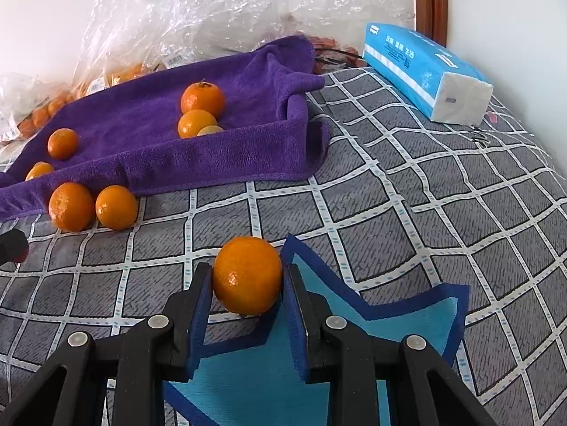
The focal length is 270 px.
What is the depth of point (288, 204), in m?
0.169
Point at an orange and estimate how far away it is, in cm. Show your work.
Location: (248, 265)
Edges: (247, 236), (247, 315)
Apparent span = 315 − 236 = 79 px
True span ≈ 3.4 cm
Distance from the camera = focal length × true span ÷ apparent span = 270 × 3.4 ÷ 79 = 11.6 cm
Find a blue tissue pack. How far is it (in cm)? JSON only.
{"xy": [450, 91], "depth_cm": 17.5}
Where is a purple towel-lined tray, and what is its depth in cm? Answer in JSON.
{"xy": [138, 130], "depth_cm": 27.2}
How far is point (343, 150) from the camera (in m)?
0.183
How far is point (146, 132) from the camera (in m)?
0.265
